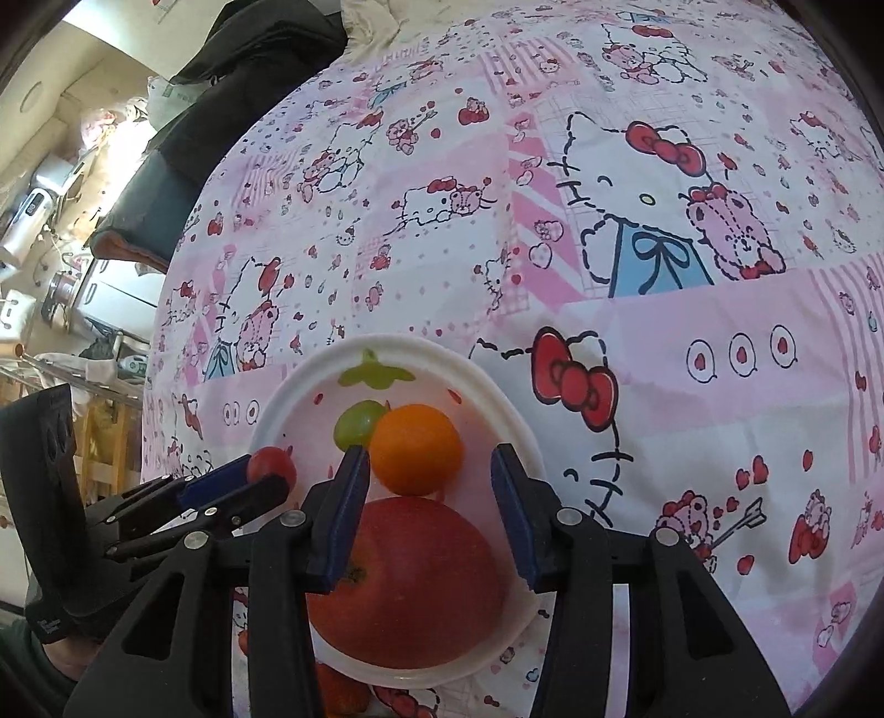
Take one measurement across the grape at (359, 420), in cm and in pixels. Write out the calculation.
Physical size ≈ 3.3 cm
Endpoints: (342, 450), (372, 399)
Apparent size = sqrt((372 - 342)^2 + (450 - 399)^2) = 59 px
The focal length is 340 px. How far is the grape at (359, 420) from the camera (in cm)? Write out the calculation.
Depth = focal length * physical size / apparent size = 340 * 3.3 / 59 = 19.0 cm
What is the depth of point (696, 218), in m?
0.11
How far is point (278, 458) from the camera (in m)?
0.18
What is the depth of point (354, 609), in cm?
9.6
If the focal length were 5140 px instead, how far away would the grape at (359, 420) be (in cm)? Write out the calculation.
Depth = focal length * physical size / apparent size = 5140 * 3.3 / 59 = 287.5 cm
